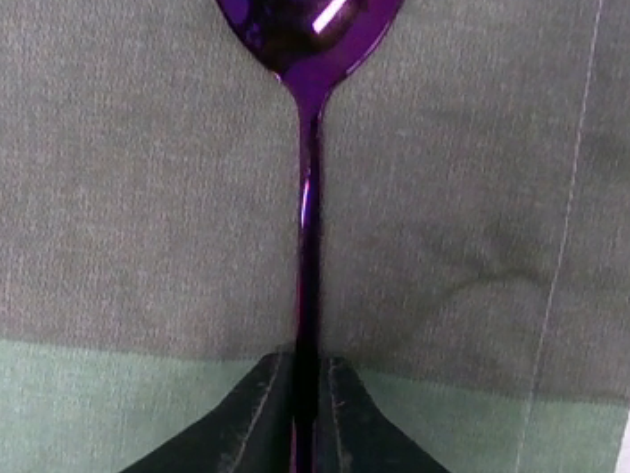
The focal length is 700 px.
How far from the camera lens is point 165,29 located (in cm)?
13.7

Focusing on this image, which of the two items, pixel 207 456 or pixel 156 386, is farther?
pixel 156 386

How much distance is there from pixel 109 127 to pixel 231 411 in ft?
0.21

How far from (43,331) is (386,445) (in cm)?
8.5

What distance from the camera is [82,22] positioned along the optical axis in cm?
13.8

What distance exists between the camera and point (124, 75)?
0.14m

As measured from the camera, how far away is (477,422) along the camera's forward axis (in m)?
0.14

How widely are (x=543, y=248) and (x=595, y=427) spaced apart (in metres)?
0.04

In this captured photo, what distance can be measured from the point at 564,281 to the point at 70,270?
3.98 inches

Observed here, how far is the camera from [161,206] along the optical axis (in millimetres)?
141

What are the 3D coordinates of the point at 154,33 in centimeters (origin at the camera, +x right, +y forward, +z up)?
(-3.1, 13.7, 3.9)

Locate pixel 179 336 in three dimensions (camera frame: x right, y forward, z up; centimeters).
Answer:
(-2.8, 14.4, -2.1)

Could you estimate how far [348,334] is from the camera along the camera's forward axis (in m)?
0.14

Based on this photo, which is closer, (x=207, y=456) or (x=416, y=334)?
(x=207, y=456)

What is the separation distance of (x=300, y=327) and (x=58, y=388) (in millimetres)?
53

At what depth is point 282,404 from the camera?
12.8cm

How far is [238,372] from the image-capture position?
0.472 ft

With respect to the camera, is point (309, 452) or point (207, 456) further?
point (309, 452)

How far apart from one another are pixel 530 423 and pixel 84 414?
95 mm

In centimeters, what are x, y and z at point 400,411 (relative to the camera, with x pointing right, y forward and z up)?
(1.8, 14.4, -3.7)

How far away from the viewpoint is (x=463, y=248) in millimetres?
140
